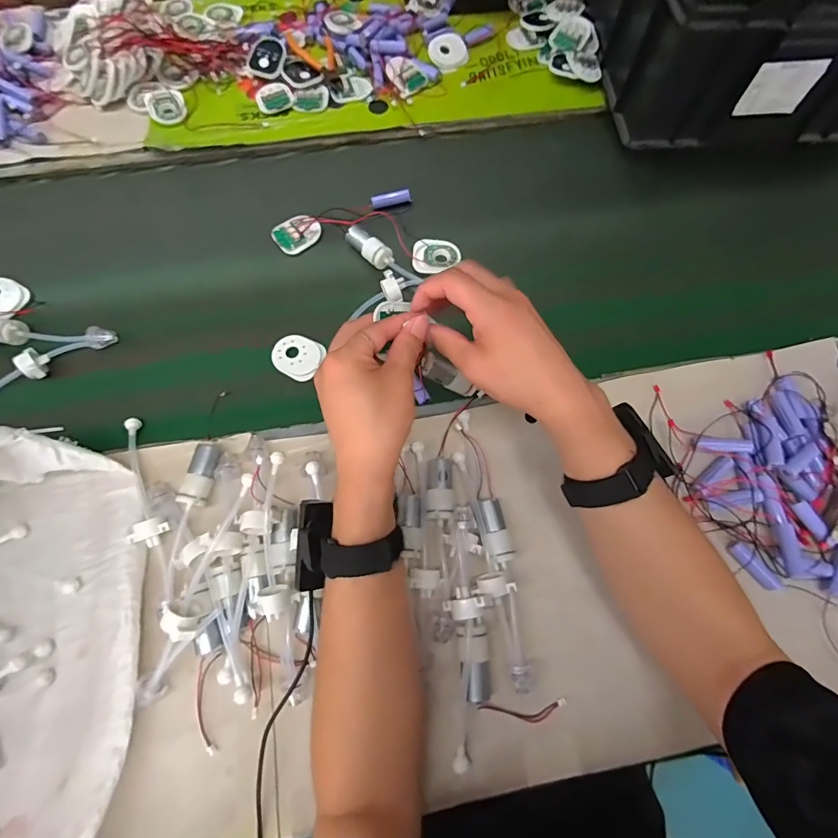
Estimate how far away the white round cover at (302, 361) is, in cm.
47.6
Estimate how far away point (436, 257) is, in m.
0.52
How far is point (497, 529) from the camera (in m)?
0.40
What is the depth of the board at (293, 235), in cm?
53.7
